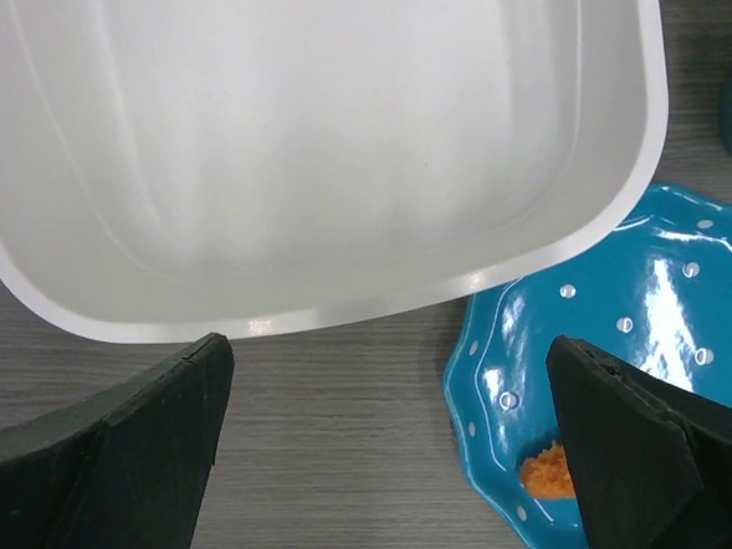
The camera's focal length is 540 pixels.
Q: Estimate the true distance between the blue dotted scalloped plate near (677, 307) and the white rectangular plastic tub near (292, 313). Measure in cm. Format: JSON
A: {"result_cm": 19.4}
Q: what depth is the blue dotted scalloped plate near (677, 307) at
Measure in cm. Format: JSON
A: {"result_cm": 26.1}
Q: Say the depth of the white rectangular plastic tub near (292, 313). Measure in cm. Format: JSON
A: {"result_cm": 20.6}
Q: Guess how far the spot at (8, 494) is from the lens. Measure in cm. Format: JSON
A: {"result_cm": 6.3}
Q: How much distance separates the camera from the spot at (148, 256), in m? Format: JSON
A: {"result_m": 0.286}
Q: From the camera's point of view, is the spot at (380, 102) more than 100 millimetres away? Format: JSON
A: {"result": true}
